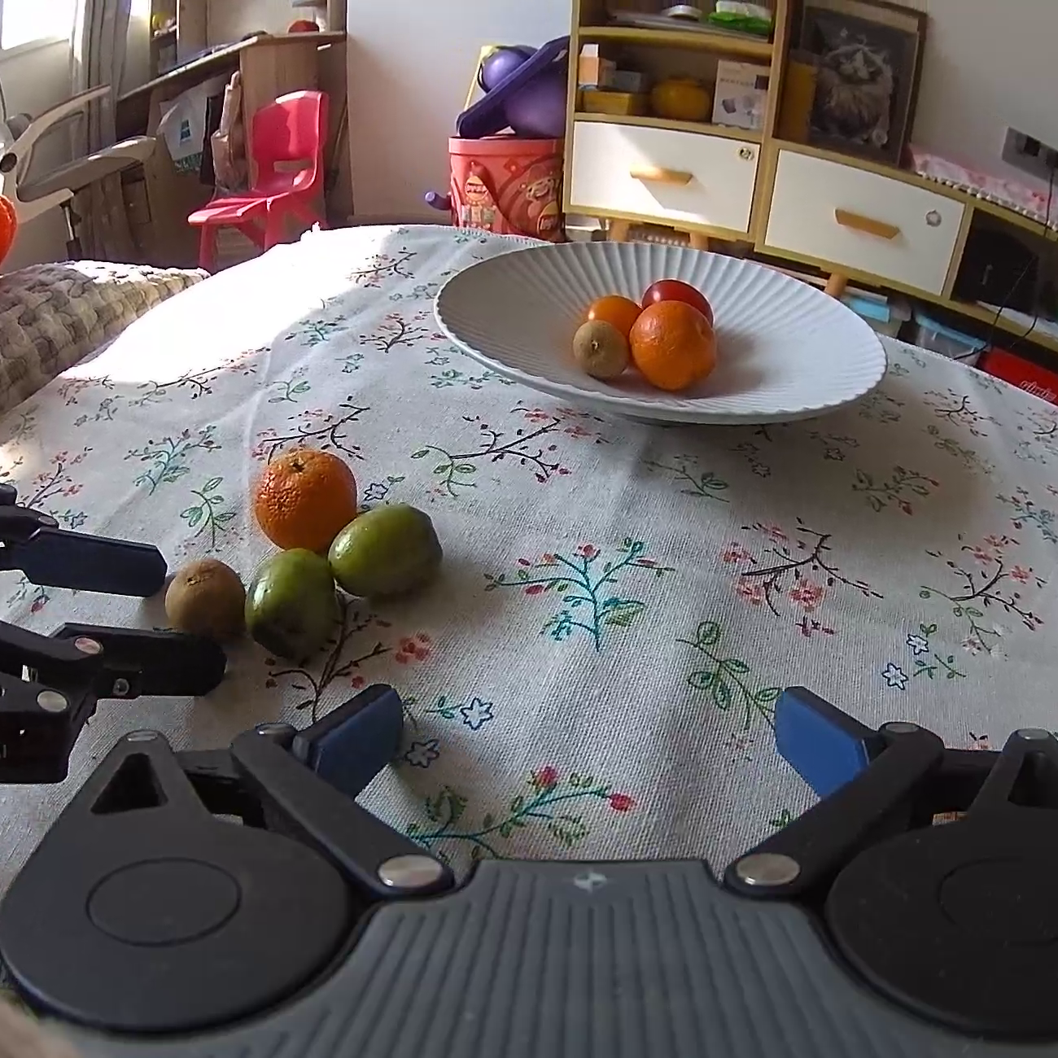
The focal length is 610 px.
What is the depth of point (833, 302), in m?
0.28
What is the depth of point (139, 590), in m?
0.16
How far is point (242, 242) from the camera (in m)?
1.32
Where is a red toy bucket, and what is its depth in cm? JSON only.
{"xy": [504, 177], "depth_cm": 104.9}
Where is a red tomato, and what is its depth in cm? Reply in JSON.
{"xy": [666, 288], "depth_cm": 27.6}
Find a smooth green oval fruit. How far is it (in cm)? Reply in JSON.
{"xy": [386, 553], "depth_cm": 16.5}
